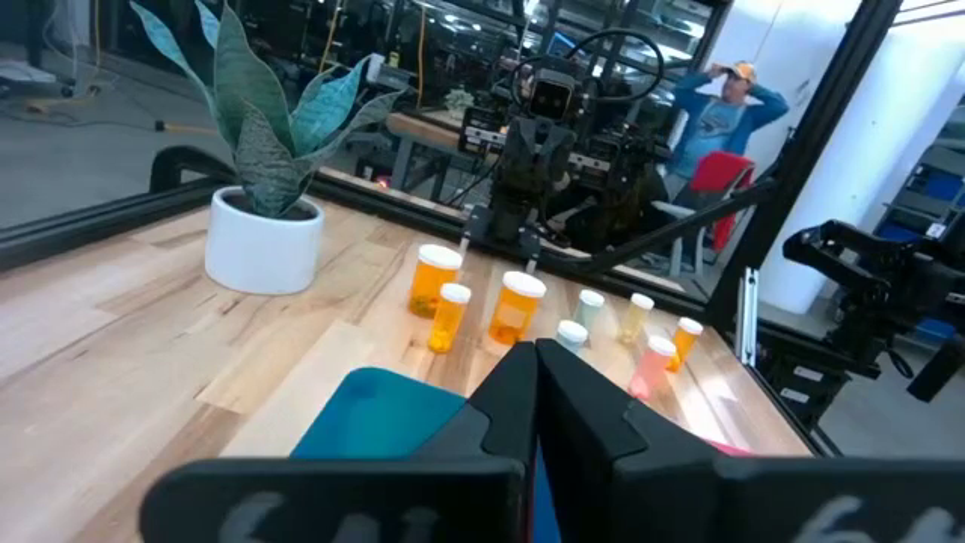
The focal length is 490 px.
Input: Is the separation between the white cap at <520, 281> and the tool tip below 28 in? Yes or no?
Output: yes
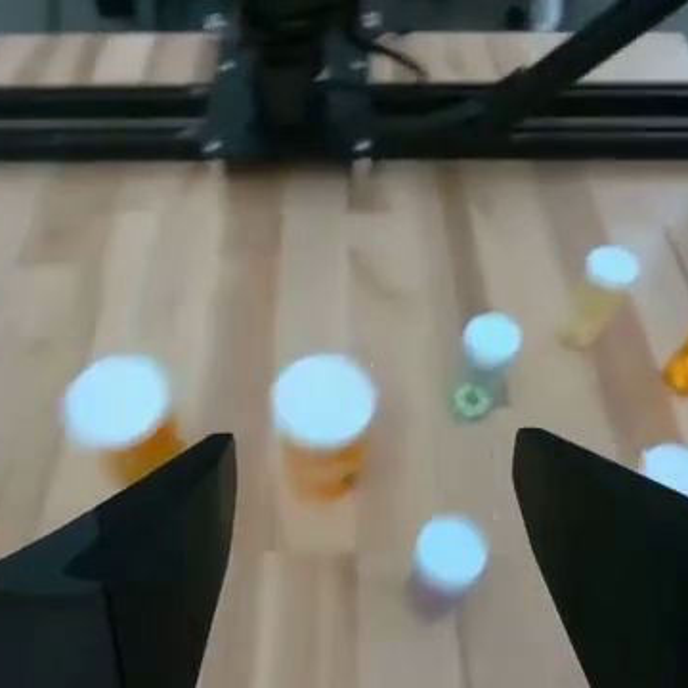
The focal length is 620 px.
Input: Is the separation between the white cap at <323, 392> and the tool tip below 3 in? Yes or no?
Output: no
